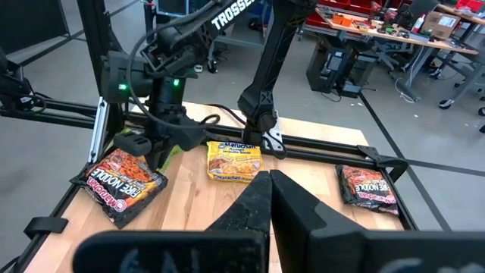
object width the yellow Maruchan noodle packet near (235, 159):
13.1 cm.
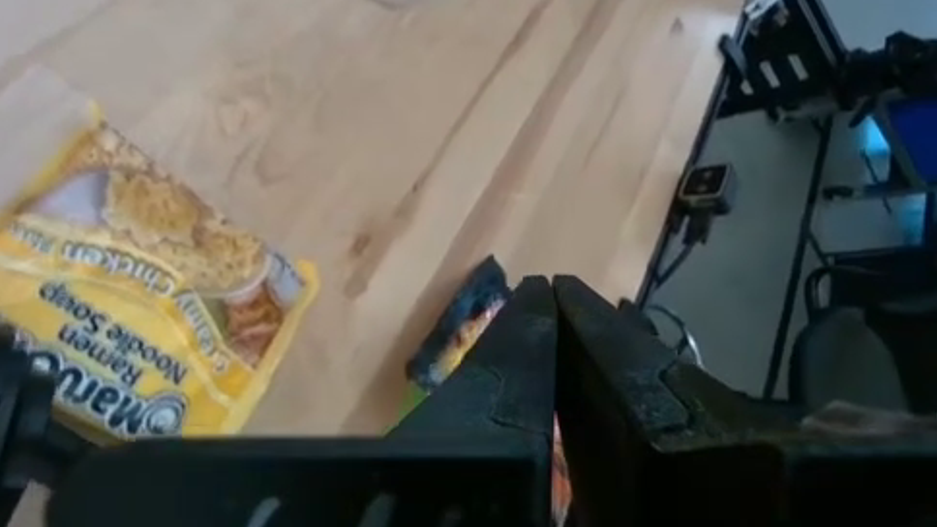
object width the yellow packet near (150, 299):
13.3 cm.
